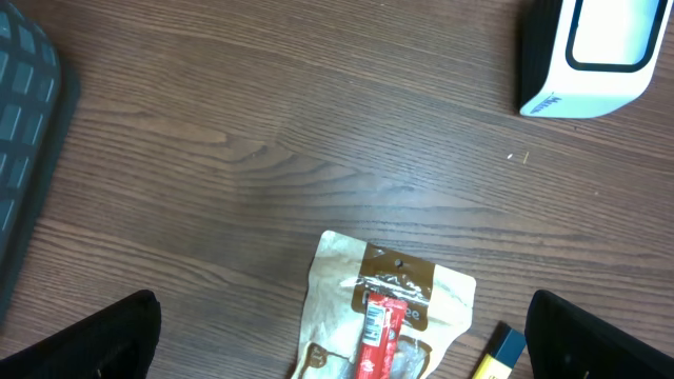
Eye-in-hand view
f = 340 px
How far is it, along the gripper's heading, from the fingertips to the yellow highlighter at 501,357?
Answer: 14.3 centimeters
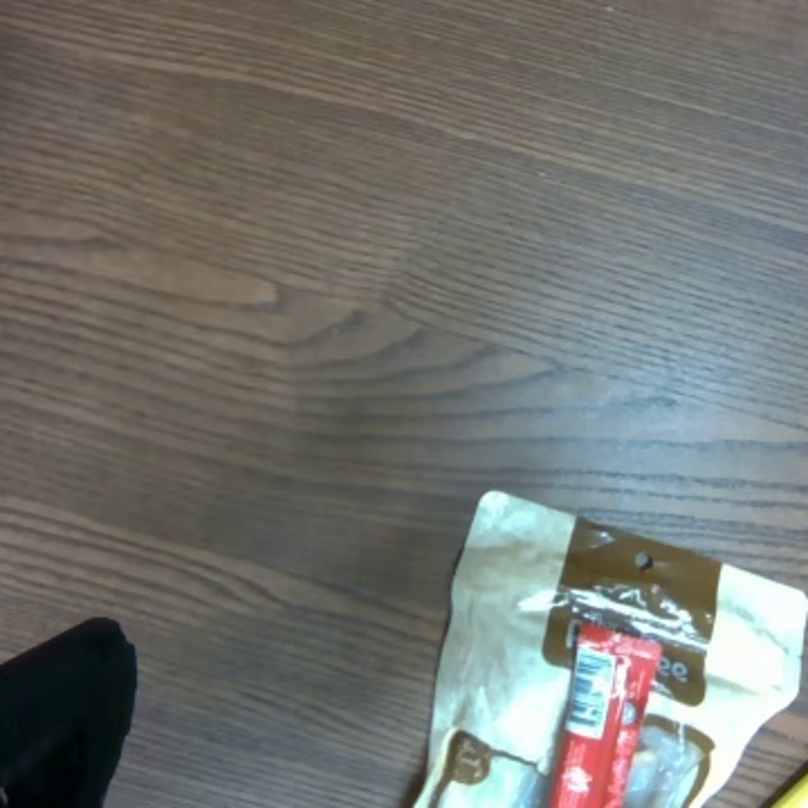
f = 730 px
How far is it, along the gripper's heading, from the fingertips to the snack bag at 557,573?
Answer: 18.1 centimeters
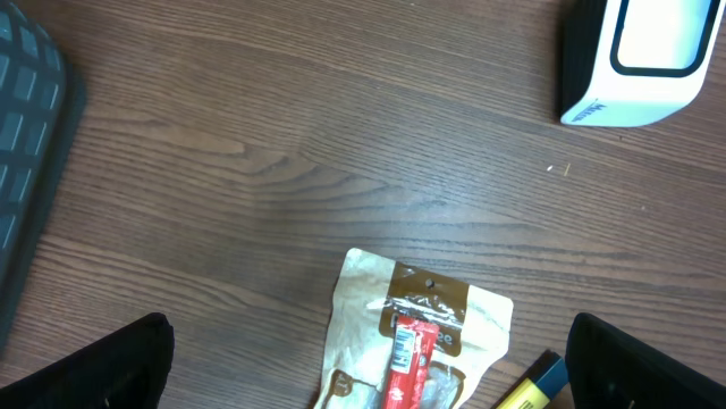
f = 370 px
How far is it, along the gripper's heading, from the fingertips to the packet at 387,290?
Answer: 18.1 centimeters
